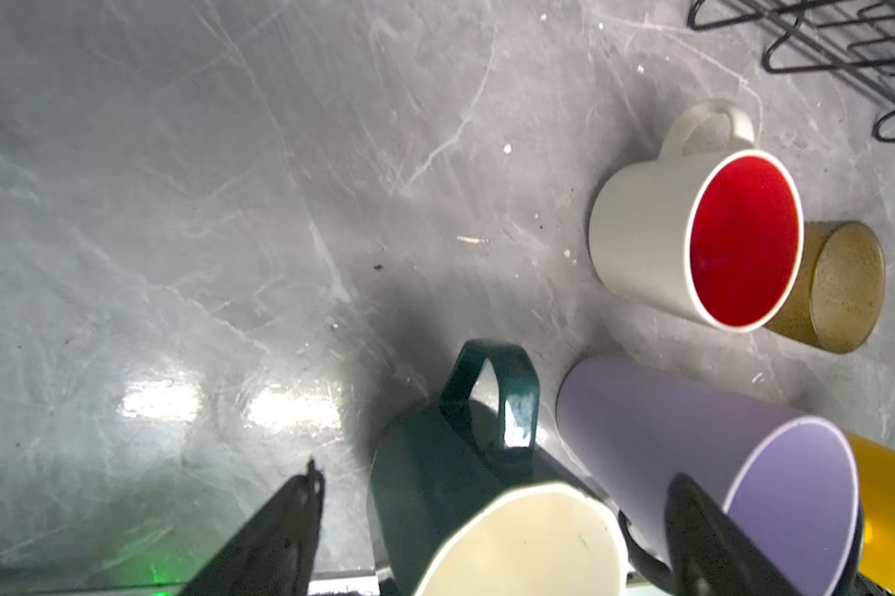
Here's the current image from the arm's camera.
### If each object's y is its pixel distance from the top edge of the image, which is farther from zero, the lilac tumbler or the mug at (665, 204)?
The lilac tumbler

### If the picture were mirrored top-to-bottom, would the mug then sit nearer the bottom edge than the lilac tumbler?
Yes

